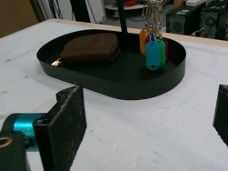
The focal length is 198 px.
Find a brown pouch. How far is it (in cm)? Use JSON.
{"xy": [89, 47], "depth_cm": 36.8}
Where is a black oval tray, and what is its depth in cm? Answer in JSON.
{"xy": [123, 84], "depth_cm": 26.2}
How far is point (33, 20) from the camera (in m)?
1.811
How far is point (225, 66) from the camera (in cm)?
31.2
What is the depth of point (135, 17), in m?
2.669
